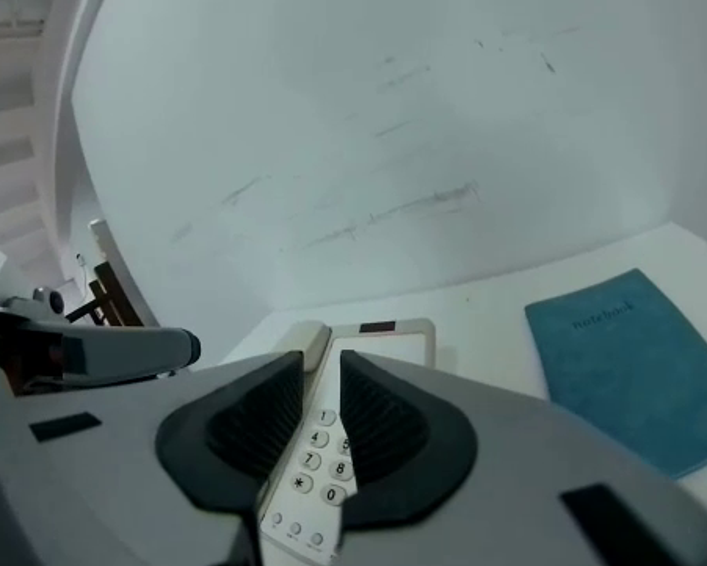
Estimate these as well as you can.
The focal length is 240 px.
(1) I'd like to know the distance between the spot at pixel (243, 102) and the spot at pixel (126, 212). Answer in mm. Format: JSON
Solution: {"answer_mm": 783}
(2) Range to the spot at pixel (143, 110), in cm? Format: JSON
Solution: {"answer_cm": 39.2}
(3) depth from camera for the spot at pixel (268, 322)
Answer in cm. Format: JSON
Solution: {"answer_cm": 52.5}
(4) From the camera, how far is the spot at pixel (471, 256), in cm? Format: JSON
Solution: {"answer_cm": 35.0}
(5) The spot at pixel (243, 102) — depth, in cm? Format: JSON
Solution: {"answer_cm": 32.2}
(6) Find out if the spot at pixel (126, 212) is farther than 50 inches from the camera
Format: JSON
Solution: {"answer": false}
